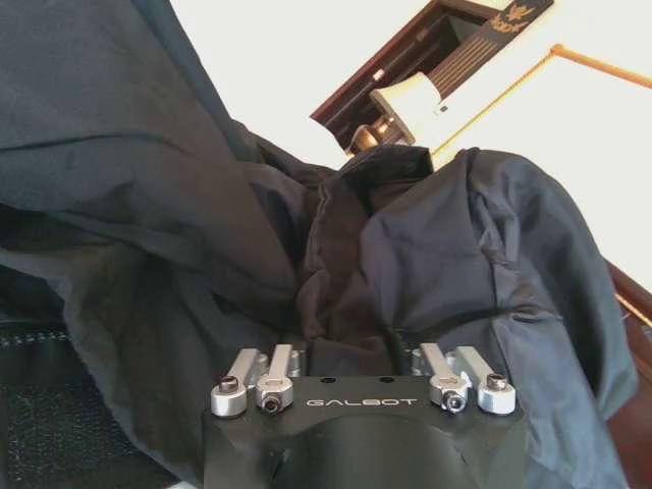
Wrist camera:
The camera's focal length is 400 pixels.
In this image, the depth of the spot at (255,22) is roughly 3.189 metres.
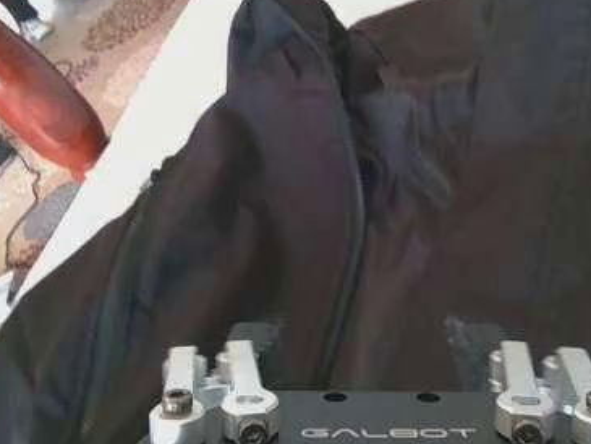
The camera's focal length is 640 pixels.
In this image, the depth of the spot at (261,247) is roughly 0.408 metres.
